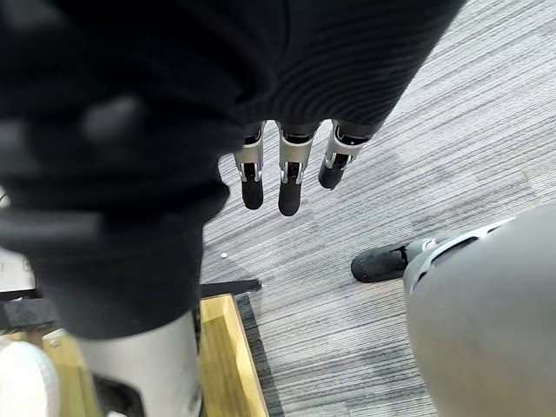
Question: Tell me the distance between the camera and pixel (14,225). Answer in cm. Tell me briefly.
Answer: The camera is 4.1cm from pixel (14,225).

Question: Tell me the distance between the camera and pixel (189,319). Answer in cm. Tell me briefly.
Answer: The camera is 6.6cm from pixel (189,319).

Question: Tell me the distance between the camera and pixel (523,242). Answer in cm. Tell me briefly.
Answer: The camera is 9.7cm from pixel (523,242).

